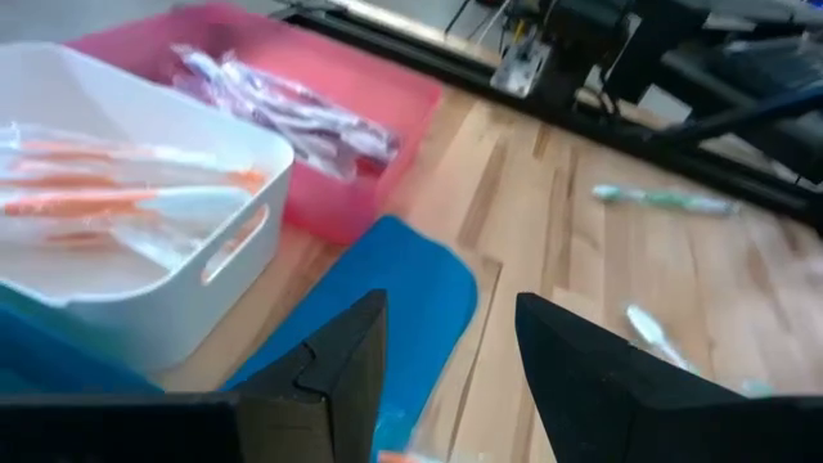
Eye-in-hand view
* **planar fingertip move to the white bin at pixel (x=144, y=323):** 5 inches to the left, 2 inches down
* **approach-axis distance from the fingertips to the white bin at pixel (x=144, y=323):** 2 inches
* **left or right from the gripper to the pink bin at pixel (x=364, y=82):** left
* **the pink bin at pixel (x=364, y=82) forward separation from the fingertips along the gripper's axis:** 13 inches
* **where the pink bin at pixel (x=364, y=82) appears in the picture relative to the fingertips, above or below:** above
